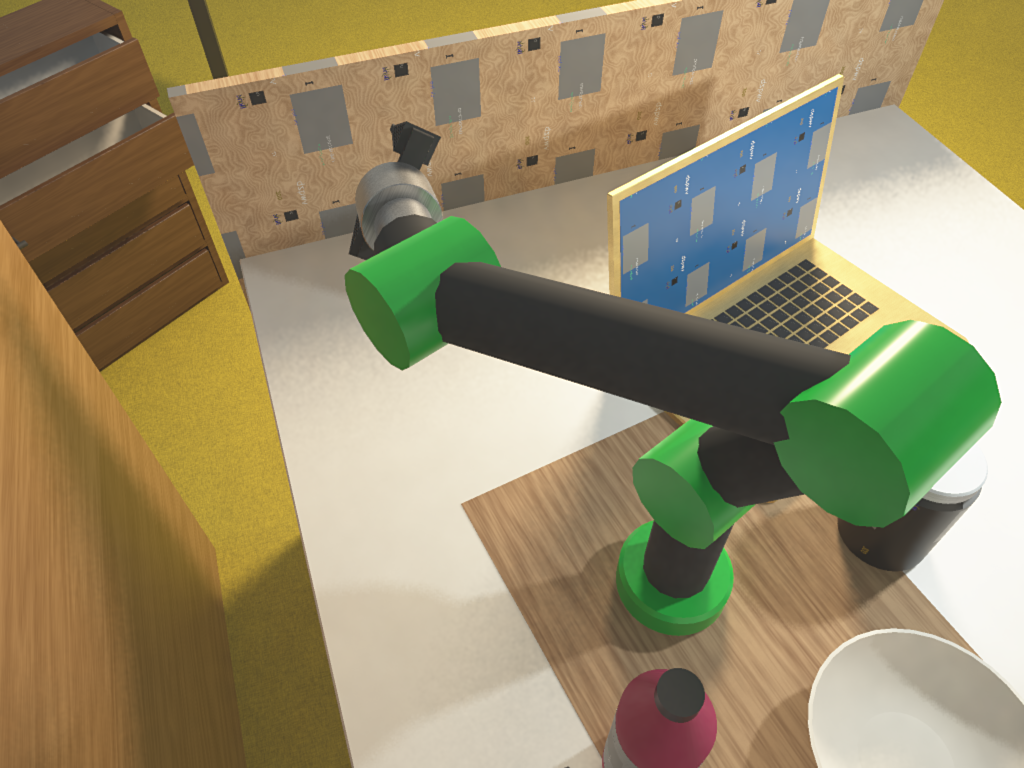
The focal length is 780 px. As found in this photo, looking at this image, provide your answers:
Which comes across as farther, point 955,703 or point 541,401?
point 541,401

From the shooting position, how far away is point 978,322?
94.3cm

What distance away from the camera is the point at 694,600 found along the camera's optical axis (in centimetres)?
68.7

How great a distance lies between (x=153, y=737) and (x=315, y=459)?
392mm

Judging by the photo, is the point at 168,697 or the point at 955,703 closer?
the point at 955,703

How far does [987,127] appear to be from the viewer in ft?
7.864

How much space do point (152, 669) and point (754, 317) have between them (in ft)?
2.785

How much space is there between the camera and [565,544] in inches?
29.94

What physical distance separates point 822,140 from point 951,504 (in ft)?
1.541

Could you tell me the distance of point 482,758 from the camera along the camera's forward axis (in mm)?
641

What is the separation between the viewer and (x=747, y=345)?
0.435 metres

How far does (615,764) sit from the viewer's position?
575 mm

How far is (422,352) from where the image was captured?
53.0 cm

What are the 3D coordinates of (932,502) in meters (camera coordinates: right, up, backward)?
(0.348, -0.098, -0.647)

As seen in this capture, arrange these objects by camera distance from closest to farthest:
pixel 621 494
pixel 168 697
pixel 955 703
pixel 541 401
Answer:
1. pixel 955 703
2. pixel 621 494
3. pixel 541 401
4. pixel 168 697

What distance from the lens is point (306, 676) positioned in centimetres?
136.8

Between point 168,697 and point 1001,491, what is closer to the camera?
point 1001,491

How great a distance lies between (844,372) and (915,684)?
40.1 centimetres

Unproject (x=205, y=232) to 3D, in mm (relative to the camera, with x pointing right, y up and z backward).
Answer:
(-726, 359, -1851)

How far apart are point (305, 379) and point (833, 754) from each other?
637 mm

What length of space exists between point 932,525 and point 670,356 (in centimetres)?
37.2

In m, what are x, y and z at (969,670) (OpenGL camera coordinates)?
(0.376, -0.236, -0.643)

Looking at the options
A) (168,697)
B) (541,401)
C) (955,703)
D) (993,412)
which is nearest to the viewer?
(993,412)
